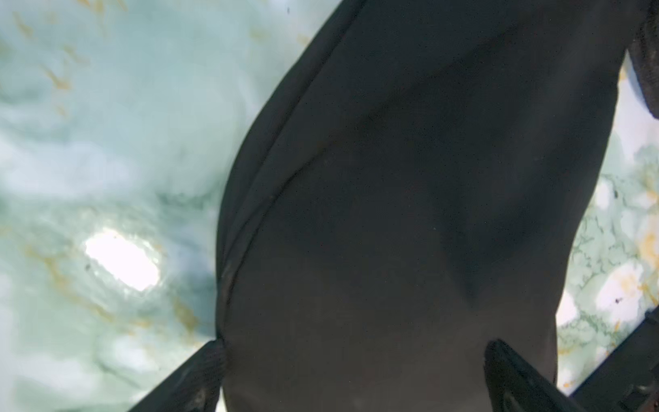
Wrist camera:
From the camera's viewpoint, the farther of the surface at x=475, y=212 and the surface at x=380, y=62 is the surface at x=475, y=212.
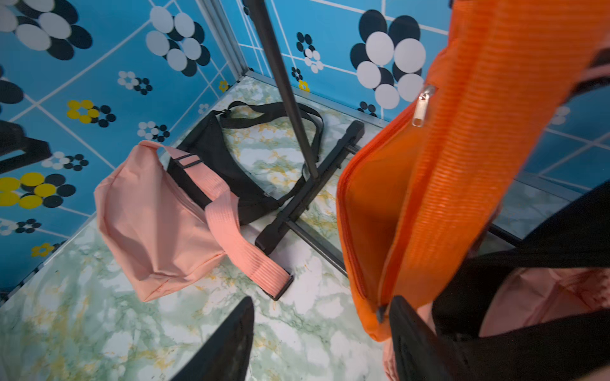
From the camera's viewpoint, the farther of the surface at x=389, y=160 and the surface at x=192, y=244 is the surface at x=192, y=244.
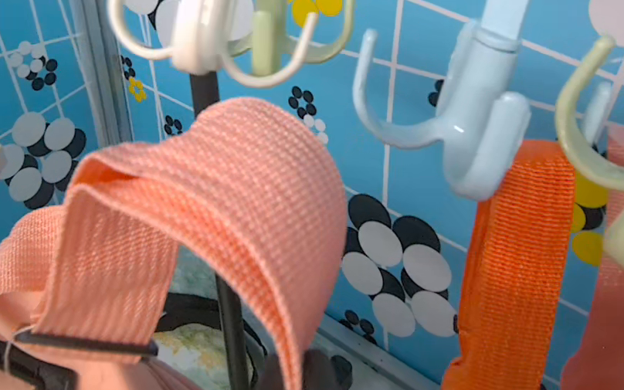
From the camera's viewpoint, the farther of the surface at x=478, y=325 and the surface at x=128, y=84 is the surface at x=128, y=84.
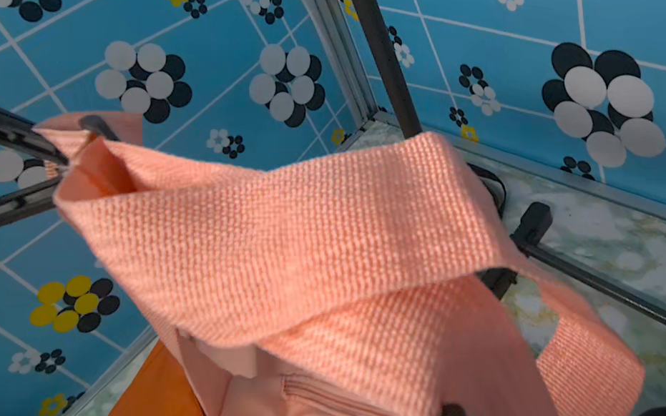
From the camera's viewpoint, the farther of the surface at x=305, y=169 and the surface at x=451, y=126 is the surface at x=451, y=126.
